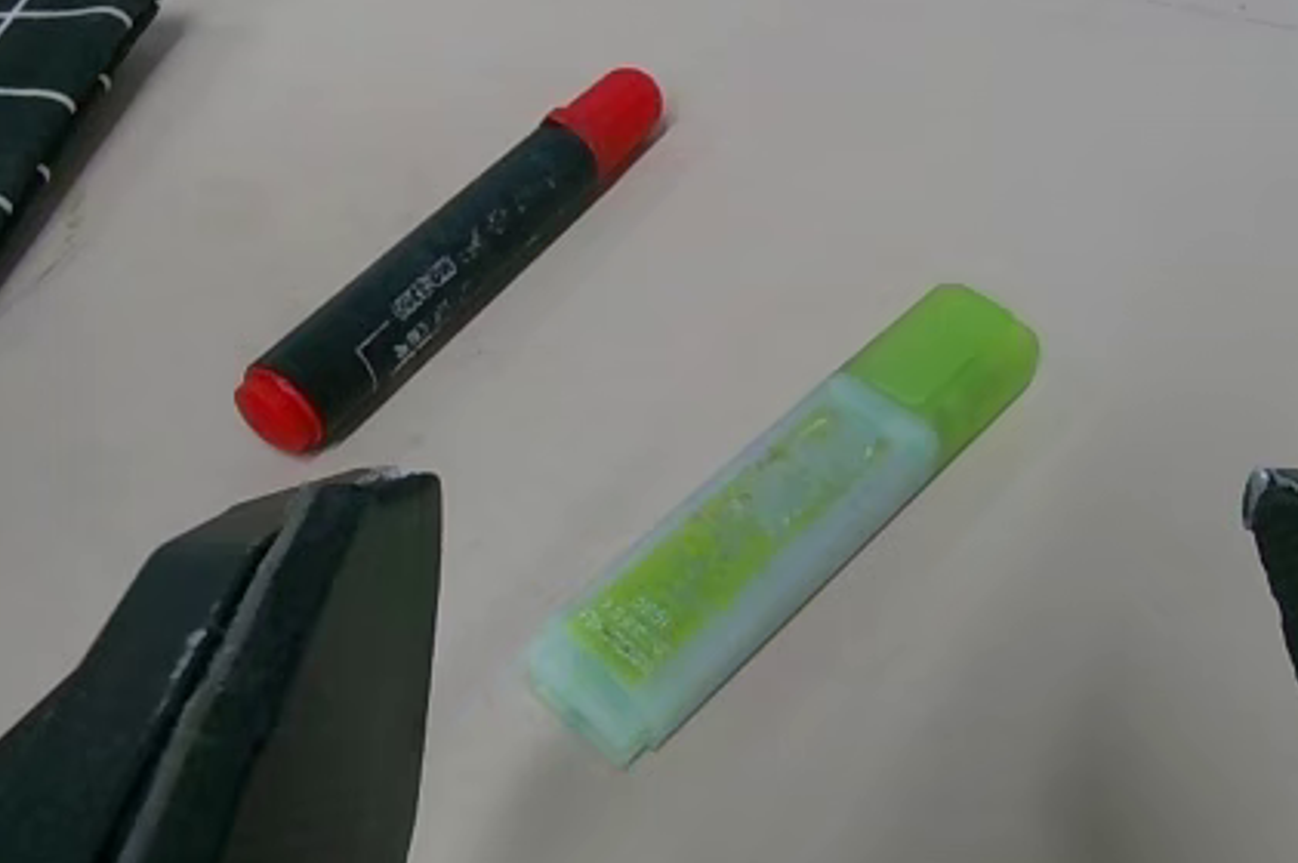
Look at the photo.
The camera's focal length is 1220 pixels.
Prompt: Direction check: does moving the highlighter near (655, 636) to the slim black red marker near (340, 365) mean going left or right in the image?
Response: left

Prompt: To get the slim black red marker near (340, 365) onto the highlighter near (655, 636), is the required image direction down or up?
Response: down

Prompt: Does the slim black red marker near (340, 365) measure less than 40 millimeters in width?
Response: Yes

Prompt: Is the gripper opening of 10 millimeters too narrow to fit around the highlighter near (655, 636)?
Response: Yes

